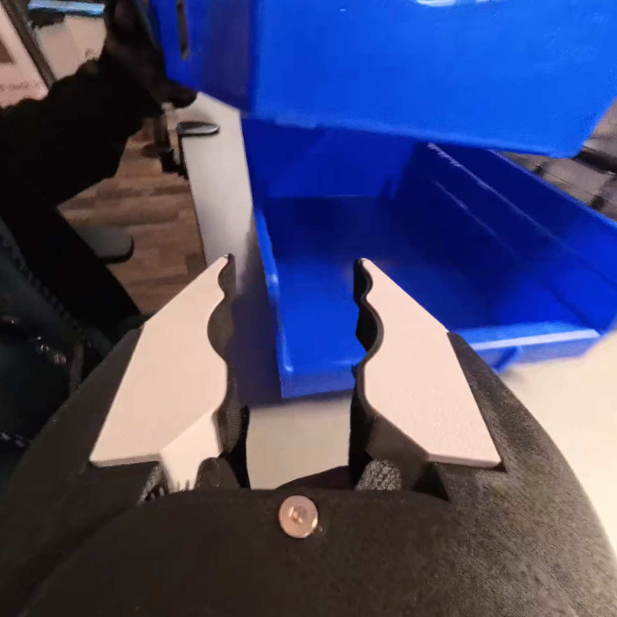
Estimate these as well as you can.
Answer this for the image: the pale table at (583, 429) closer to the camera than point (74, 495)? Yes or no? No
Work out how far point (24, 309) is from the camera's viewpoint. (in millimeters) 245 millimeters
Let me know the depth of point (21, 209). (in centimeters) 29.7 centimeters
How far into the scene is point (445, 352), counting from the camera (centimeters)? 8.9 centimeters
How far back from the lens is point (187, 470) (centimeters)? 6.7 centimeters
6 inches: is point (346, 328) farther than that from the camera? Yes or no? Yes
